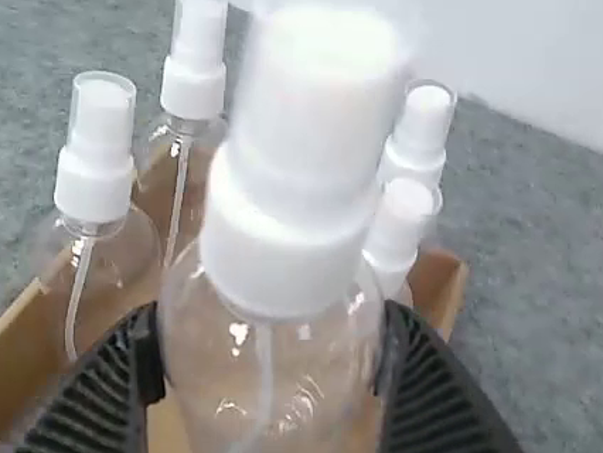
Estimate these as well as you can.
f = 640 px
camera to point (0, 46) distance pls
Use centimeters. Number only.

44.4

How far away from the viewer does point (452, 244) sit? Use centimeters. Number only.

41.7

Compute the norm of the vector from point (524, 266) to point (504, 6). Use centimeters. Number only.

18.7

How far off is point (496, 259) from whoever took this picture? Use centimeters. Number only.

41.5

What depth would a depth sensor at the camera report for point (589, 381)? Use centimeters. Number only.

37.1

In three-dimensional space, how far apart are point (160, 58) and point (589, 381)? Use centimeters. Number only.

35.8

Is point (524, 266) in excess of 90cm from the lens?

No.

